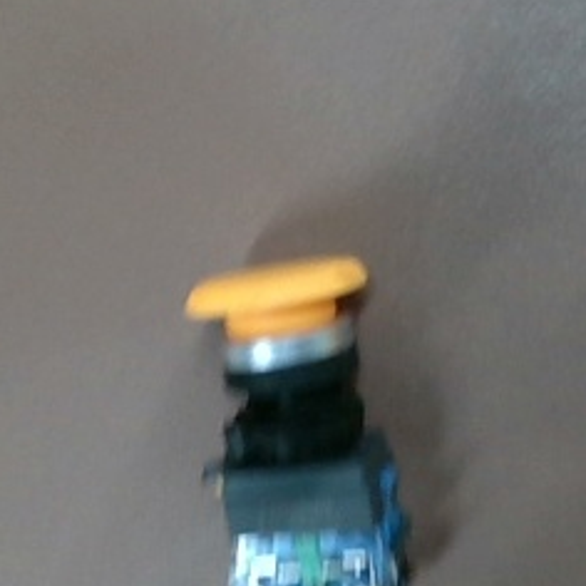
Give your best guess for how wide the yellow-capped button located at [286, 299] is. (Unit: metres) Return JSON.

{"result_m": 0.016}

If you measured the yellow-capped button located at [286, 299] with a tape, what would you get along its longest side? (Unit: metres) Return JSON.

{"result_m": 0.037}

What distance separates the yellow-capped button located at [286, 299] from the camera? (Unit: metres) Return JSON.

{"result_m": 0.195}

